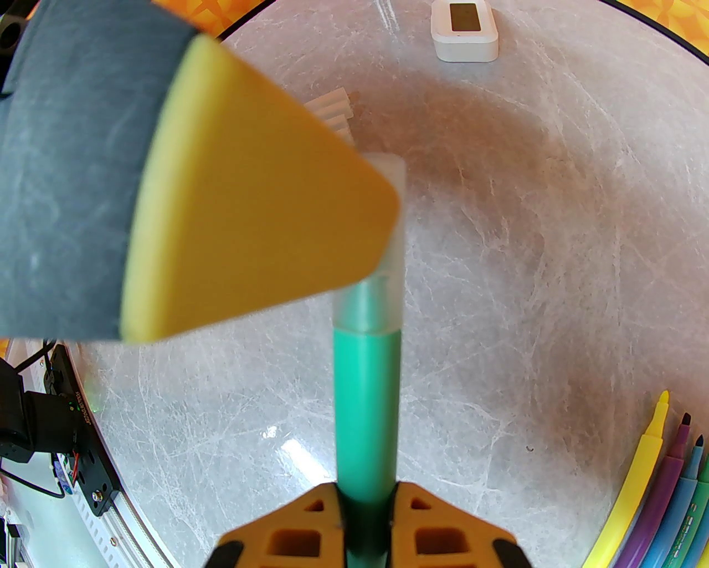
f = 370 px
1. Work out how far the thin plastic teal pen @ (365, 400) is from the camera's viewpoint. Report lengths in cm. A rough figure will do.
7
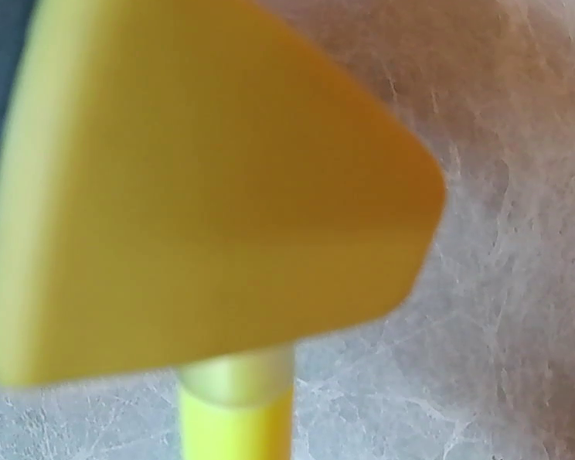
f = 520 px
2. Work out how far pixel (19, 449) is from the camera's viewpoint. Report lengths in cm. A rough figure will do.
25
